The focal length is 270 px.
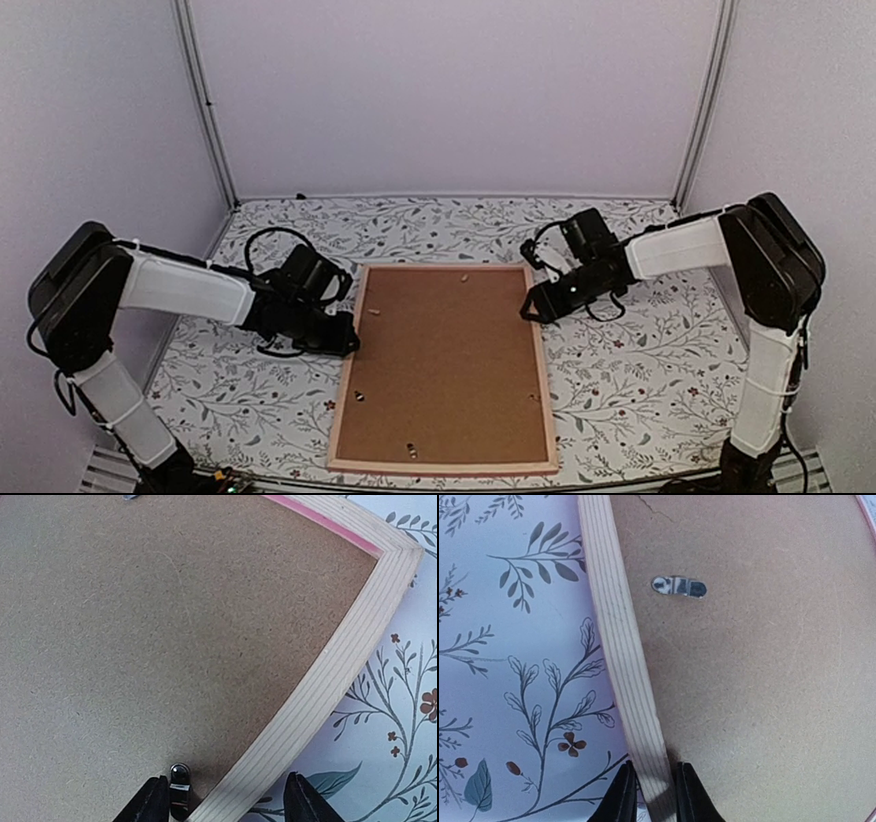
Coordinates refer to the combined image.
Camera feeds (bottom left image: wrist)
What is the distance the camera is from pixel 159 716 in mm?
110

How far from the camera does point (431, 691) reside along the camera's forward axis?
0.089m

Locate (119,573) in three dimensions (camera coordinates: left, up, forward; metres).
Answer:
(0.049, 0.041, 0.123)

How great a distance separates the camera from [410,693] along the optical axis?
9.2 cm

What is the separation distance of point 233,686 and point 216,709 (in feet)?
0.037

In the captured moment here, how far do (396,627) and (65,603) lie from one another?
0.159 metres

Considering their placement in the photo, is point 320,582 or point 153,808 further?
point 320,582

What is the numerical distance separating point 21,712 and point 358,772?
0.172 m

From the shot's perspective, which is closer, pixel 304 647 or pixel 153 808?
pixel 153 808

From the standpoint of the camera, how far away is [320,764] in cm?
9.7

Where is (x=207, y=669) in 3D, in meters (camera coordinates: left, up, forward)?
(0.005, -0.004, 0.108)

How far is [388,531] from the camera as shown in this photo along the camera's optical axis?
0.093 metres

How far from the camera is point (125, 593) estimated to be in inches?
4.76

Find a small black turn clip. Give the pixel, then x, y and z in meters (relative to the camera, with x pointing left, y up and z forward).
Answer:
[178,789], at (0.016, -0.053, 0.102)

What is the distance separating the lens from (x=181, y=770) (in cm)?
10.3

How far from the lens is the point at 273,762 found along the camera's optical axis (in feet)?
0.310

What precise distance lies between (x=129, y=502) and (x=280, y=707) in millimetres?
130
